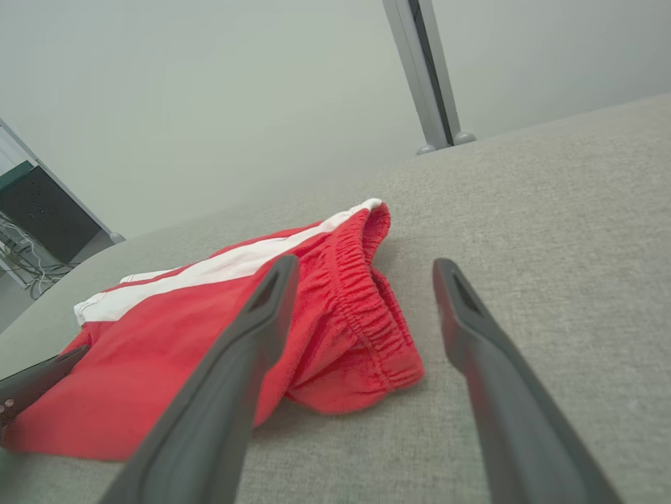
(1) What depth does the camera see point (569, 358) at in millimeters? Return JSON.
Solution: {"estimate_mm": 127}
(2) How much greater is the camera distance to point (272, 85) than to point (643, 141) in millimeters? Return JSON.
Solution: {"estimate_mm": 420}
(3) Can you tell me which is farther away, point (372, 124) or point (639, 106)? Return JSON.
Solution: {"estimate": "point (372, 124)"}
